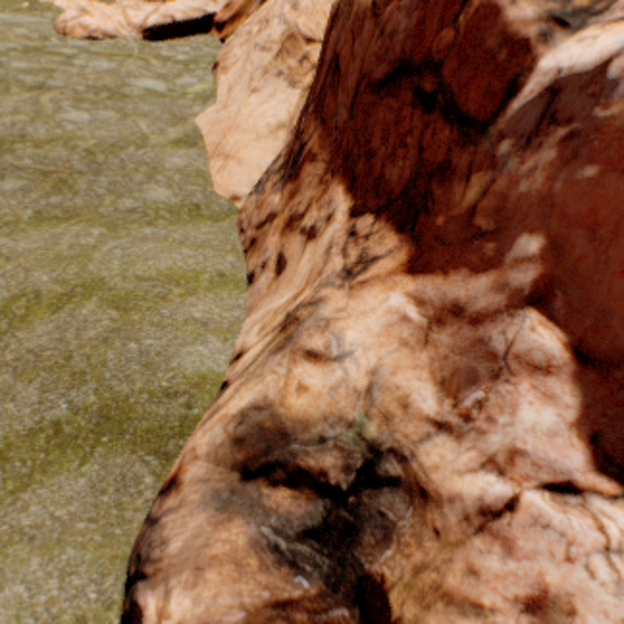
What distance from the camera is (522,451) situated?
19.8 feet

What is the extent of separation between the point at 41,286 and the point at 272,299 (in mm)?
4487

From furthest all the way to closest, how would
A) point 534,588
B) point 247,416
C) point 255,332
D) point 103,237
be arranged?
point 103,237
point 255,332
point 247,416
point 534,588

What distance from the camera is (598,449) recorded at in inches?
226

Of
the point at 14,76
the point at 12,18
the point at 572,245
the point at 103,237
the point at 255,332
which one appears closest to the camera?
the point at 572,245

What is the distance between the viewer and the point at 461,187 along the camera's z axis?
7635mm

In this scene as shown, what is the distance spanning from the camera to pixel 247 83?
55.5ft

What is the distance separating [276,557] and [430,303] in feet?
11.7

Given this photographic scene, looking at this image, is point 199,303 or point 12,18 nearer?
point 199,303

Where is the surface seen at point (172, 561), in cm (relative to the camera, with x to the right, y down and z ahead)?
(-163, 293, 705)

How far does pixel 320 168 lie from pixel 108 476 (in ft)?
19.8

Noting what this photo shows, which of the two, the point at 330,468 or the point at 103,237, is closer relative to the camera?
the point at 330,468

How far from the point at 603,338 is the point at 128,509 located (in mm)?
6493

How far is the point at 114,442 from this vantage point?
29.9 ft

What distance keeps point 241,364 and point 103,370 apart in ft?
7.74

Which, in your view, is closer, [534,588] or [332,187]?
[534,588]

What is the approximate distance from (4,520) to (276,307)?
4970 mm

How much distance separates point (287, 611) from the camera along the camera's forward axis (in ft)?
23.0

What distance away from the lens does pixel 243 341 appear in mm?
10143

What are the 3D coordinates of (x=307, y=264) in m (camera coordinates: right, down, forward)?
(-0.07, -0.71, 9.71)

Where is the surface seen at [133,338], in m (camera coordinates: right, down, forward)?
(-2.96, 0.46, 10.26)

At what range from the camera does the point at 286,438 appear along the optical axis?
7.68m

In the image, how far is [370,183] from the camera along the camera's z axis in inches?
364
